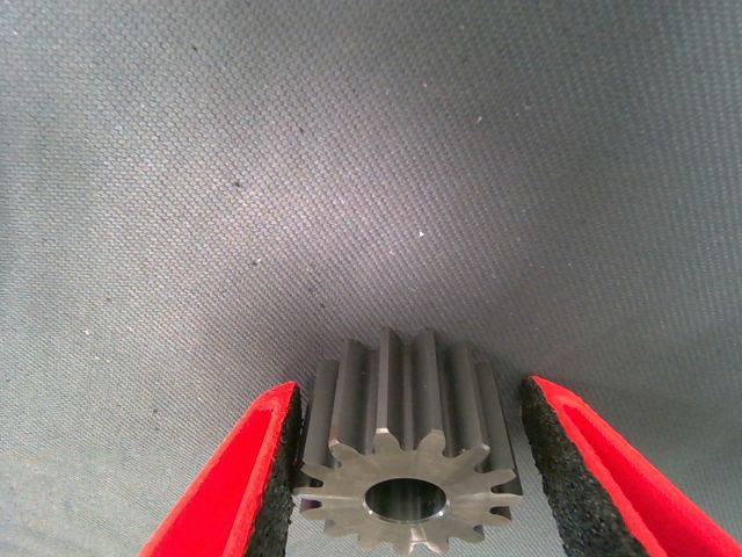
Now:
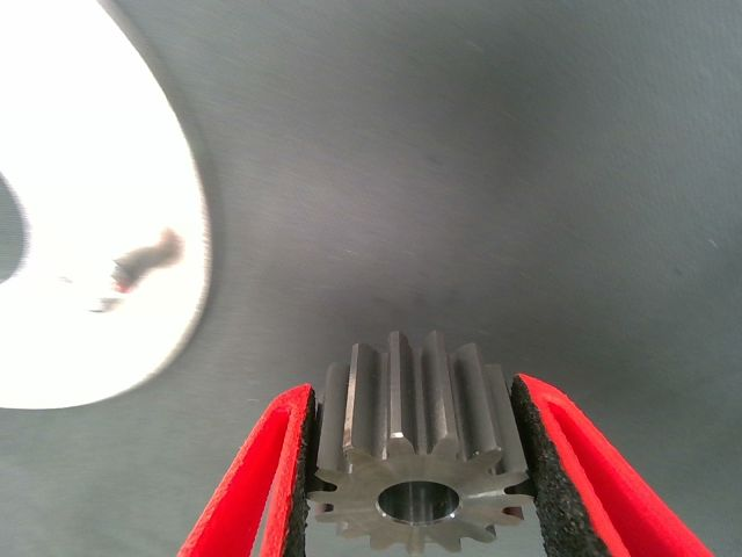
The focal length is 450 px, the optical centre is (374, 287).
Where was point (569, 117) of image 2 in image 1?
out of view
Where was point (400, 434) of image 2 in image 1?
moved
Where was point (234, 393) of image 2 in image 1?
[64, 358]
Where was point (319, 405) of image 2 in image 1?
on the gripper
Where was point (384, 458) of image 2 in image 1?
moved
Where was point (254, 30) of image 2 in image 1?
out of view
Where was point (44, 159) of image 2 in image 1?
out of view
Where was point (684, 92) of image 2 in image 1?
out of view
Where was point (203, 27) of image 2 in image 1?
out of view
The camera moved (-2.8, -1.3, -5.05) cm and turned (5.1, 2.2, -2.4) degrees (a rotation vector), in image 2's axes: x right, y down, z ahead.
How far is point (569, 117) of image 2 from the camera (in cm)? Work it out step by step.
In image 1: out of view, so can't triangulate
Estimated depth ≈ 9.8 cm
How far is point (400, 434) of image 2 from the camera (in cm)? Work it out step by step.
In image 1: it moved, so can't triangulate
Estimated depth ≈ 7.2 cm
